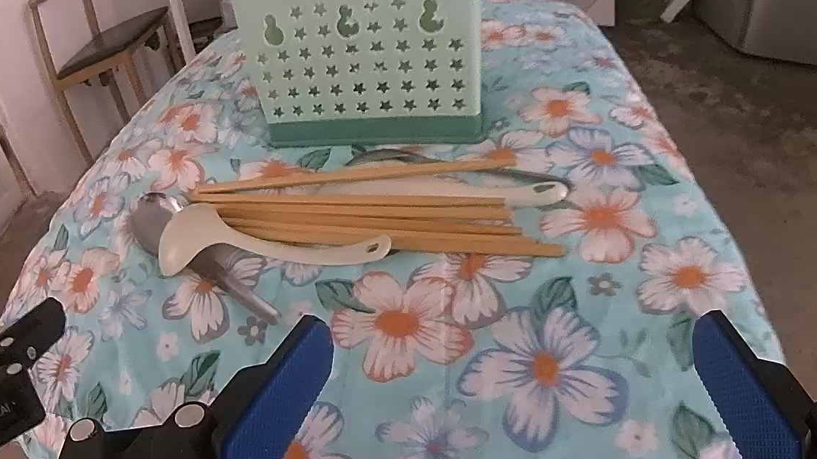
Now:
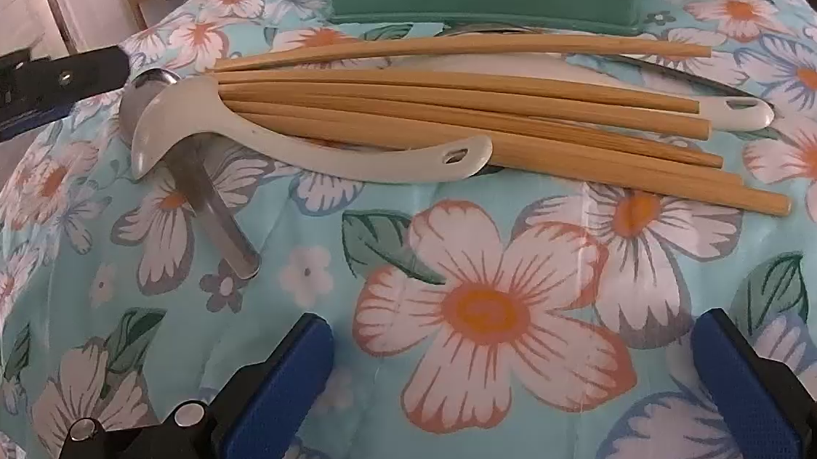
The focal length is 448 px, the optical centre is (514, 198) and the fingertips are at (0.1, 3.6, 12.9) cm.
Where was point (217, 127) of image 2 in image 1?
[226, 240]
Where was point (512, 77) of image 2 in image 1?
[398, 196]
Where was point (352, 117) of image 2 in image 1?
[308, 228]
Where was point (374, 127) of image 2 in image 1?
[323, 233]
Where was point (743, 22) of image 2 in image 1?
[558, 119]
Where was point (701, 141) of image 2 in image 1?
[508, 221]
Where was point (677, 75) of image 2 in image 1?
[504, 172]
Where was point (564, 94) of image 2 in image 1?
[429, 203]
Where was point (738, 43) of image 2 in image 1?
[551, 138]
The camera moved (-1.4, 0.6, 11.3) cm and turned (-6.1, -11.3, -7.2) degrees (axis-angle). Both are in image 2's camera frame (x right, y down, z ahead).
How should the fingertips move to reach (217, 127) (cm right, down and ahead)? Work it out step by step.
In image 1: (226, 240)
Lens distortion: too large to triangulate
Depth by eye ≈ 14.4 cm
Right of the camera ≈ -11.5 cm
Down from the camera ≈ -2.7 cm
Offset = (right, down, depth) − fingertips = (-11.5, -2.7, 14.4) − (0.1, 3.6, 12.9) = (-11.6, -6.3, 1.5) cm
Between the fingers? no
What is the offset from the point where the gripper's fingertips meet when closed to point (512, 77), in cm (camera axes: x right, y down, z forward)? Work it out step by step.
In image 1: (398, 196)
Lens distortion: small
Without the rotation = (398, 196) rotated by (6.1, 11.3, 7.2) degrees = (492, 140)
Parallax in y = 140 − 77 = 63 px
Pixels from centre = 140 − 198 = -58 px
Depth = (focal length × move down − pixels from centre × move ahead) / parallax = (448 × 0.6 − (-58) × 11.3) / 63 = (268.8 − (-655.4)) / 63 = 924.2 / 63 = 14.7 cm
Right of the camera = (x − centre x) × depth / focal length = (512 − 514) × 14.7 / 448 = -0.1 cm
Down from the camera = (y − centre y) × depth / focal length = (77 − 198) × 14.7 / 448 = -4.0 cm
Offset = (right, down, depth) − fingertips = (-0.1, -4.0, 14.7) − (0.1, 3.6, 12.9) = (-0.2, -7.6, 1.8) cm
Between the fingers? no
